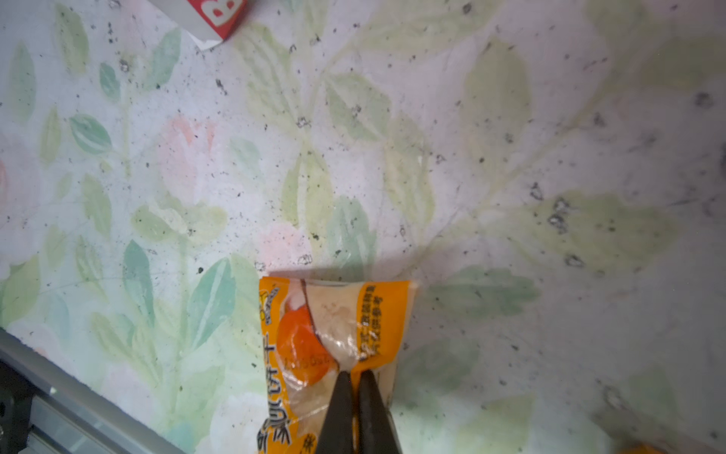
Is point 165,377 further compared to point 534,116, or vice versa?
point 165,377

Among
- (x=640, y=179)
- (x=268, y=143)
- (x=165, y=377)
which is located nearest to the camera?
(x=640, y=179)

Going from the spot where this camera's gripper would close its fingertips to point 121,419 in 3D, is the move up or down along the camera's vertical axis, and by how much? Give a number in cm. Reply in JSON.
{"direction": "down", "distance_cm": 5.8}

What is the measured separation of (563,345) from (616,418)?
0.031 metres

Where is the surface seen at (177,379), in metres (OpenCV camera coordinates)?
(-0.106, 0.077, 0.150)

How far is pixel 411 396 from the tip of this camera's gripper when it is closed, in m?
0.039

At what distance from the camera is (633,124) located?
0.091m

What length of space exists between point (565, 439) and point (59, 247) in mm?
297

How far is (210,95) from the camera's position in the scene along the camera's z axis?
13.2 centimetres

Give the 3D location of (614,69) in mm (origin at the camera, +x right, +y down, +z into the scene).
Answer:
(93, -57, 91)

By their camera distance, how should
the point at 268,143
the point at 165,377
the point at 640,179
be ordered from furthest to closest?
the point at 165,377 > the point at 268,143 > the point at 640,179

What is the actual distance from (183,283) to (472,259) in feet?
0.500

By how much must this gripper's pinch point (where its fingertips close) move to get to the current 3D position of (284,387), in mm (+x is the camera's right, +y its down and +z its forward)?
(-28, 4, 8)

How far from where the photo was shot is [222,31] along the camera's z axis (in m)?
0.120

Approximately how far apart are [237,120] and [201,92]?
2.6 centimetres

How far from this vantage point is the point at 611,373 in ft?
0.321

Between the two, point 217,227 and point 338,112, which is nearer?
point 338,112

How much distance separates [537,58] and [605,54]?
0.021 metres

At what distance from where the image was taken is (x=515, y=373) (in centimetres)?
10.6

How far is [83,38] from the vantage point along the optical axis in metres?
0.150

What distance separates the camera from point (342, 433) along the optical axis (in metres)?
0.064

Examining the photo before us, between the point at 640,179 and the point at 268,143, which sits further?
the point at 268,143

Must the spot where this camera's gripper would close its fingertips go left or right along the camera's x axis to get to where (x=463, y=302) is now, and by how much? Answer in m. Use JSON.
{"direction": "right", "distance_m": 0.047}

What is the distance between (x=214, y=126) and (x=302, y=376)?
12.2cm

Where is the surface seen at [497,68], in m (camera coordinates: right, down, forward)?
(0.056, -0.063, 0.100)

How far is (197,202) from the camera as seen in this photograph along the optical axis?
0.454 feet

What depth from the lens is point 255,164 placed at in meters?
0.128
